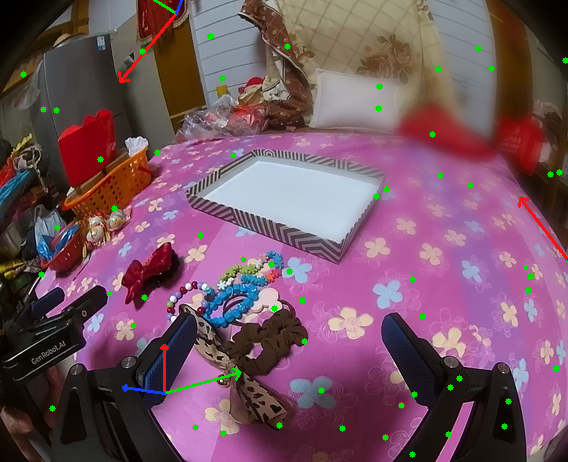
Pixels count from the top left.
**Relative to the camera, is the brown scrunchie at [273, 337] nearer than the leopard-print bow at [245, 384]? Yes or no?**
No

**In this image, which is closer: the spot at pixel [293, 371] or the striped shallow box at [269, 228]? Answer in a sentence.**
Of the spot at pixel [293, 371] and the striped shallow box at [269, 228], nearest the camera position is the spot at pixel [293, 371].

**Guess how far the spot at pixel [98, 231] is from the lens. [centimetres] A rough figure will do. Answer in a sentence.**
The spot at pixel [98, 231] appears at a camera distance of 38 cm.

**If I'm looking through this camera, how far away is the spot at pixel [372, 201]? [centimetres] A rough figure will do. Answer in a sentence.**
The camera sees the spot at pixel [372, 201] at a depth of 33 cm.

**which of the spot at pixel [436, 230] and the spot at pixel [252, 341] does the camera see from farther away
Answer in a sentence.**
Of the spot at pixel [436, 230] and the spot at pixel [252, 341], the one with the larger depth is the spot at pixel [436, 230].

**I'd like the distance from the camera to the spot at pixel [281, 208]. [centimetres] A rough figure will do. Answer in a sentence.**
The range from the camera to the spot at pixel [281, 208] is 37 cm.

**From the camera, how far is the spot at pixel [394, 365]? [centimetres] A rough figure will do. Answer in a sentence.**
Seen from the camera, the spot at pixel [394, 365] lies at a depth of 17 cm.

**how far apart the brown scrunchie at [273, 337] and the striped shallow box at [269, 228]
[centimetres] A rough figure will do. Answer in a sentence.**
The estimated distance from the striped shallow box at [269, 228] to the brown scrunchie at [273, 337] is 16 cm.

